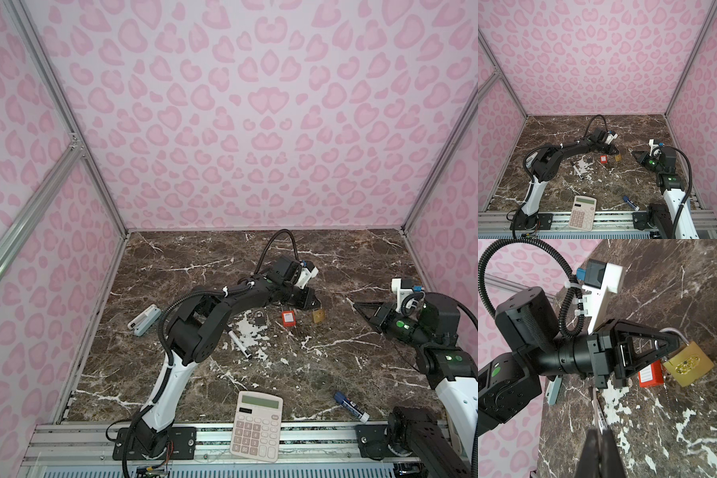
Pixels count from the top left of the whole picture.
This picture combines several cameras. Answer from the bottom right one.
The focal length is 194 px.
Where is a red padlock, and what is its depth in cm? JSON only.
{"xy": [650, 376], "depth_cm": 32.0}
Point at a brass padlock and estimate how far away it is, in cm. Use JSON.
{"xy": [689, 363], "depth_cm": 24.5}
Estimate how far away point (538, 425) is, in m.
0.847
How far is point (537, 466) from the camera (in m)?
0.738
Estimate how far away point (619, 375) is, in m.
0.250
